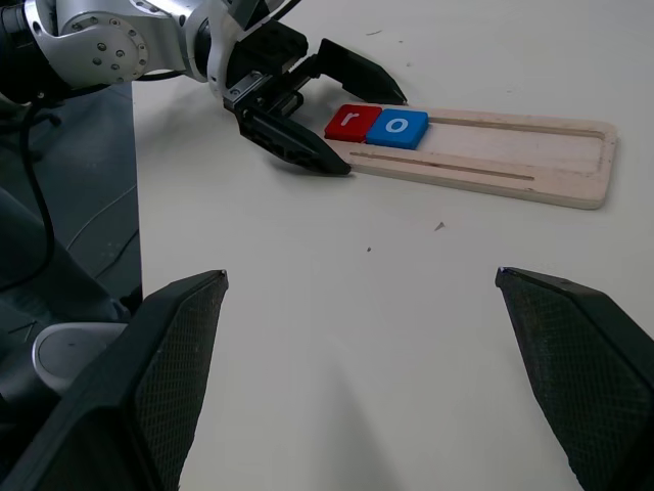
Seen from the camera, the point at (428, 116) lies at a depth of 26.9 centimeters.
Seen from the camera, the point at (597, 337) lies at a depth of 6.6 centimeters.
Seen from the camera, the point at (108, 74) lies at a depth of 30.5 centimeters.
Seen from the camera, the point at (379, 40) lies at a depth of 35.8 centimeters.
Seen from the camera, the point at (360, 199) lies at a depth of 25.0 centimeters.
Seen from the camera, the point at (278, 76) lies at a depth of 27.6 centimeters.
